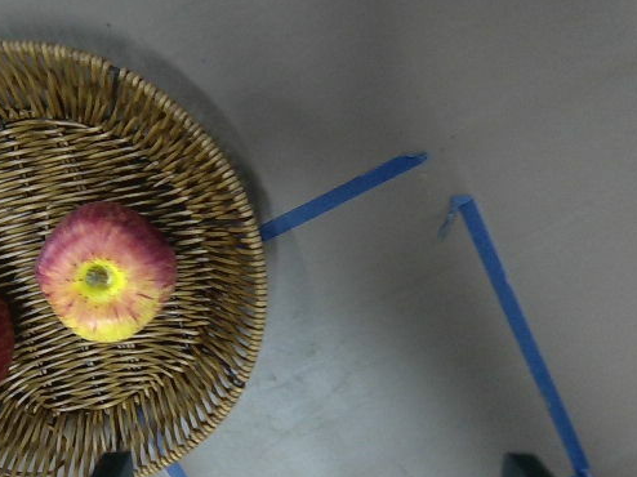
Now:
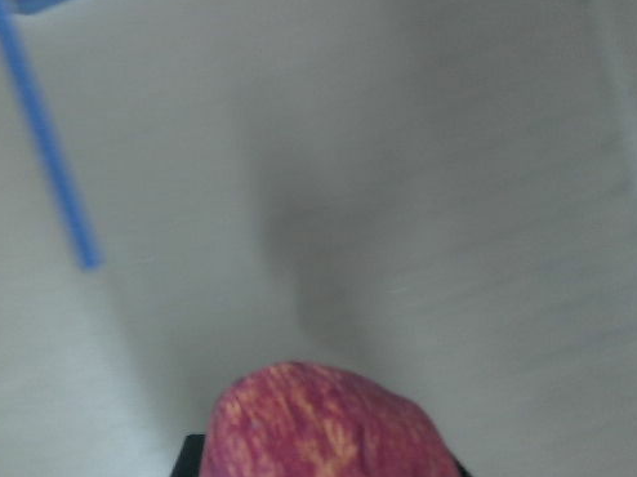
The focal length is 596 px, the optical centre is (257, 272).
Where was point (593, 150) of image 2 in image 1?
out of view
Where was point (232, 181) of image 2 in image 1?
out of view
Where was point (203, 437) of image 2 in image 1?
on the gripper
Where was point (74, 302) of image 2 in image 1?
out of view
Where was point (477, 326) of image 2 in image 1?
out of view
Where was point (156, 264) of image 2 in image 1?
out of view
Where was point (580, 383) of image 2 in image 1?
out of view
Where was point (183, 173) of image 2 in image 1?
out of view
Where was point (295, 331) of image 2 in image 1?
out of view
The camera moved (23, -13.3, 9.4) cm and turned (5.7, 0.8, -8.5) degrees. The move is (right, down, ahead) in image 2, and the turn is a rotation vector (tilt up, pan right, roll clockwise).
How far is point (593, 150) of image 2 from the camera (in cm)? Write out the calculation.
In image 1: out of view, so can't triangulate
Depth ≈ 22.6 cm
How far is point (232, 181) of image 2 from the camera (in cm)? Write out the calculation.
In image 1: out of view, so can't triangulate
Depth ≈ 22.9 cm
